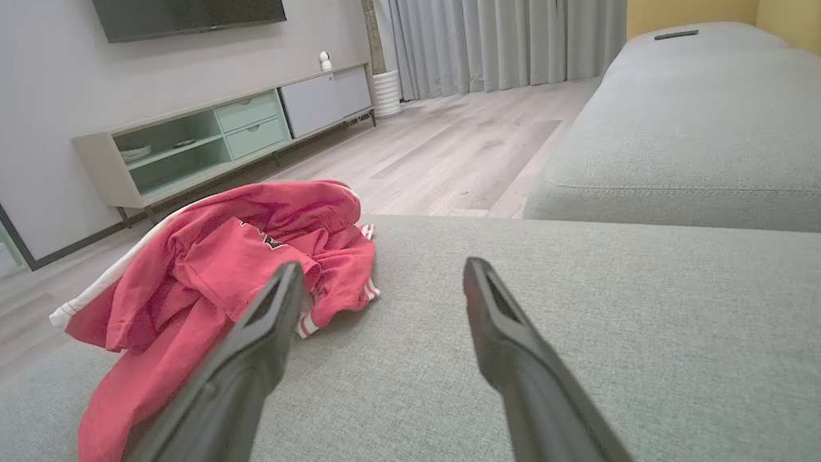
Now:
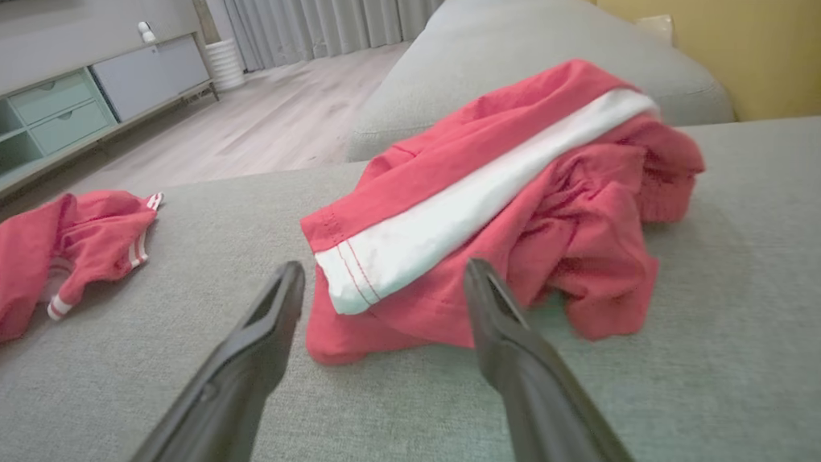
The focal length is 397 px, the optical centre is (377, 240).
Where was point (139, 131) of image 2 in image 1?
[305, 147]
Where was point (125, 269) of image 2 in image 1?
[363, 301]
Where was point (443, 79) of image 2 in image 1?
[658, 137]
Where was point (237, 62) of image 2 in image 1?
[396, 92]
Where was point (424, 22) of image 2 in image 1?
[599, 65]
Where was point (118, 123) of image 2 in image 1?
[292, 139]
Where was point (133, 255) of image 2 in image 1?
[366, 288]
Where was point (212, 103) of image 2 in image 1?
[369, 128]
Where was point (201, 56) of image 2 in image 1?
[368, 85]
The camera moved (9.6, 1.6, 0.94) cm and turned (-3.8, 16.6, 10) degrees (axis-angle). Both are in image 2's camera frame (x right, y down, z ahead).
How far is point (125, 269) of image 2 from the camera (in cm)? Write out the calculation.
Match in image 1: (363, 301)
Lens distortion: small
Corrected for the turn = (363, 301) rotated by (3.8, -16.6, -10) degrees = (254, 289)
Disparity in x = 254 − 125 = 129 px
Pixels from centre = 254 − 377 = -123 px
Depth = (focal length × move right − pixels from centre × move ahead) / disparity = (397 × 9.6 − (-123) × 0.94) / 129 = (3811.2 − (-115.62)) / 129 = 3926.82 / 129 = 30.4 cm
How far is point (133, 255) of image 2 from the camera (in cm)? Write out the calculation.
Match in image 1: (366, 288)
Lens distortion: small
Corrected for the turn = (366, 288) rotated by (3.8, -16.6, -10) degrees = (254, 275)
Disparity in x = 254 − 133 = 121 px
Pixels from centre = 254 − 377 = -123 px
Depth = (focal length × move right − pixels from centre × move ahead) / disparity = (397 × 9.6 − (-123) × 0.94) / 121 = (3811.2 − (-115.62)) / 121 = 3926.82 / 121 = 32.5 cm
